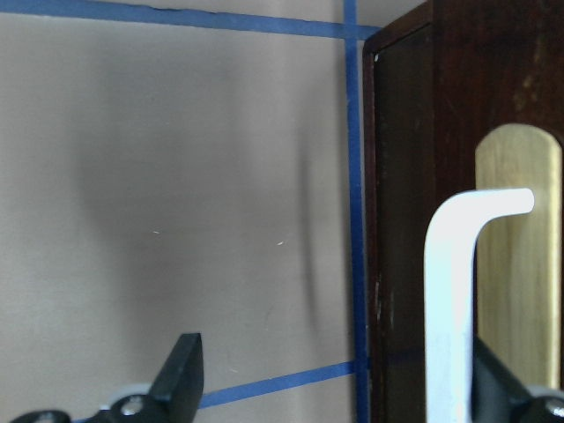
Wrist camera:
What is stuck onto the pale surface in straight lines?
Blue tape
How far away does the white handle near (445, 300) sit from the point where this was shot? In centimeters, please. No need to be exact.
13 centimeters
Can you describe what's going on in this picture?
A pale, flat surface is marked with strips of blue tape, and a dark brown wooden object stands along the right side. A curved white handle and a rounded, yellowish plate are at the front of the wooden object. Parts of a black gripper show along the bottom edge.
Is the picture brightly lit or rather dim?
Rather dim
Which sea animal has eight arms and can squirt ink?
An octopus
